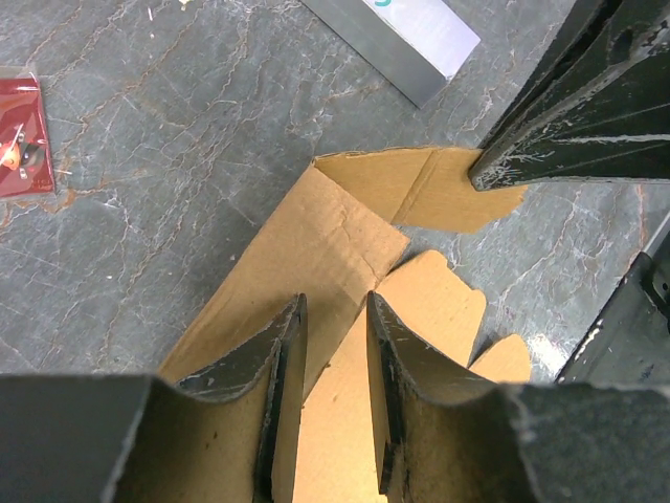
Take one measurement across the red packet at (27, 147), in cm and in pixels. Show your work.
True span ≈ 6.2 cm
Edge pixels: (27, 73), (27, 195)
Apparent span = 195 - 73 = 122 px
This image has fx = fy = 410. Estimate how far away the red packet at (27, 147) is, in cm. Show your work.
Distance from the camera = focal length * true span / apparent span = 410 * 6.2 / 122 = 20.8 cm
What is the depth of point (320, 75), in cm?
26.4
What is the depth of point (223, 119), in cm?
23.9
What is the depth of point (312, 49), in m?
0.26
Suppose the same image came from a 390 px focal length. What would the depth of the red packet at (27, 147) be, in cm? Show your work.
Distance from the camera = focal length * true span / apparent span = 390 * 6.2 / 122 = 19.8 cm
